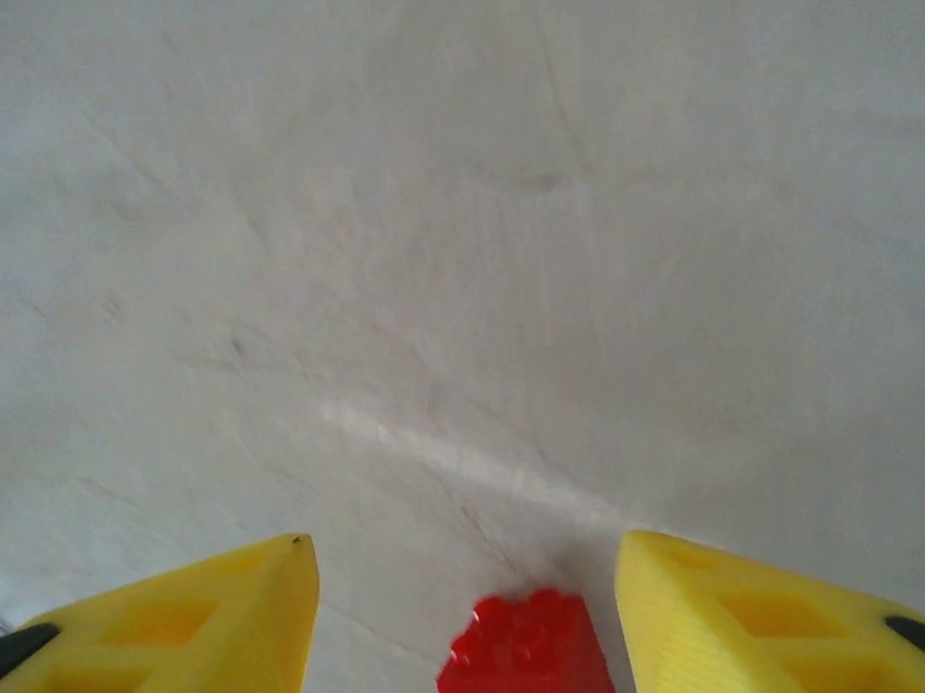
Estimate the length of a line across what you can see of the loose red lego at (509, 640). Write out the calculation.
Real size ≈ 3.8 cm
Endpoints: (454, 640), (597, 640)
Size in pixels = 597 - 454 = 143 px
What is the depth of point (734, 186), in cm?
12.3
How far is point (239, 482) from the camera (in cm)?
18.9
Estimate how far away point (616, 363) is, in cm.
13.8
